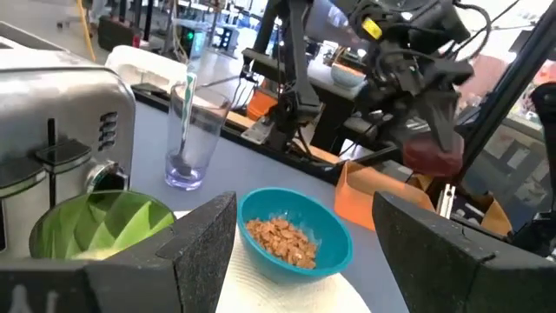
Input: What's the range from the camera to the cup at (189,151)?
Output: about 42.4 centimeters
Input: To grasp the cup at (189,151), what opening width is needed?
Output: about 7.2 centimeters
